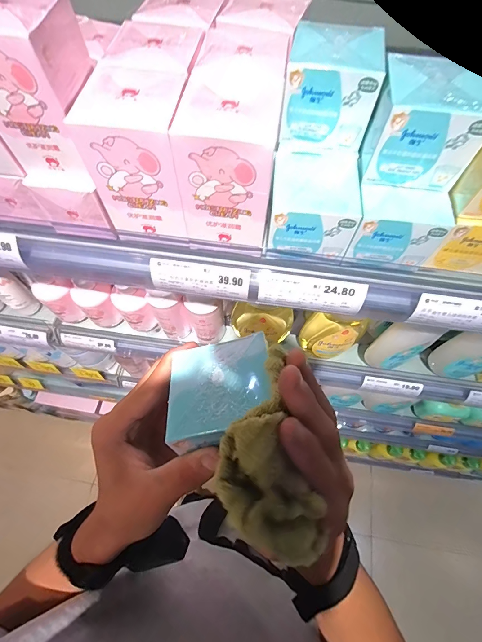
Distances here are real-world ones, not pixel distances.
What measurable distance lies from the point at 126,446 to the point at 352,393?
21.60 inches

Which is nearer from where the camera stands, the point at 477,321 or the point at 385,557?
the point at 477,321

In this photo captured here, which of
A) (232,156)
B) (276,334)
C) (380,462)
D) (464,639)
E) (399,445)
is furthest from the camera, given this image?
(464,639)

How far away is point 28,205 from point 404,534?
168.1cm

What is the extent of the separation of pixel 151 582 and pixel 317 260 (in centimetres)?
34.2

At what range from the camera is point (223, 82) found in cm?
20.6

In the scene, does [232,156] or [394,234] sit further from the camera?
[394,234]

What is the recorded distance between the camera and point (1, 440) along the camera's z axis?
1.561 meters

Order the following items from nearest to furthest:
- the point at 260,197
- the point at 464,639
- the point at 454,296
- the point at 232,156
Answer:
the point at 232,156 → the point at 260,197 → the point at 454,296 → the point at 464,639

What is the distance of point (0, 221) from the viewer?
0.933 ft

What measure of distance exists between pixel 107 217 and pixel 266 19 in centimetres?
19.7

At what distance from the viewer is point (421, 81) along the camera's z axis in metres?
0.200

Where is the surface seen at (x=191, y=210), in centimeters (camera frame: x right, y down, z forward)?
(-3.7, -8.3, 23.7)

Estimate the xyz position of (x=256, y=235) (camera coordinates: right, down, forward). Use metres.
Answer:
(0.012, -0.068, 0.250)

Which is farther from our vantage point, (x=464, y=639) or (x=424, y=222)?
(x=464, y=639)

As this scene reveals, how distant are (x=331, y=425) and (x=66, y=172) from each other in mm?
245

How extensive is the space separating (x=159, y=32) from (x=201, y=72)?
0.063 metres

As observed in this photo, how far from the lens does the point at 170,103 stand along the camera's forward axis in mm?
198

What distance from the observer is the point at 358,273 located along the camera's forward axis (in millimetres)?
272

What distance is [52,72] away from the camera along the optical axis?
17.7 cm

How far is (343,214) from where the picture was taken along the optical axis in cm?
22.4

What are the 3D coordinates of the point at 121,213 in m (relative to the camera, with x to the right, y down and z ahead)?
(-0.094, -0.084, 0.250)

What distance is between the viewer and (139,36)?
231 mm
